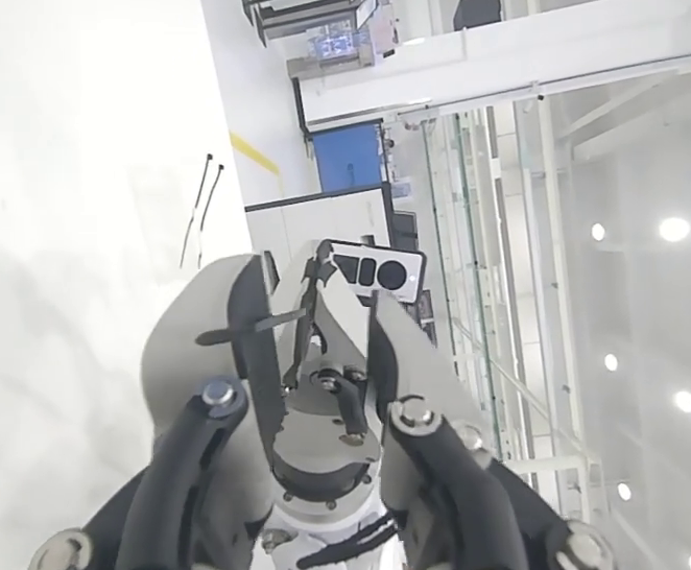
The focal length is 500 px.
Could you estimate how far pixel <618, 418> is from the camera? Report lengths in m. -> 4.32 m
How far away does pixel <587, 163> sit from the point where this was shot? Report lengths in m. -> 4.33 m
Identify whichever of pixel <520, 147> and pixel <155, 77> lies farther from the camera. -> pixel <520, 147>
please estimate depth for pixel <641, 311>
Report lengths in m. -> 3.87 m
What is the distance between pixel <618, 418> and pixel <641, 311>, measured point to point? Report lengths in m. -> 1.09 m
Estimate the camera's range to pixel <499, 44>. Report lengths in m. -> 3.47 m
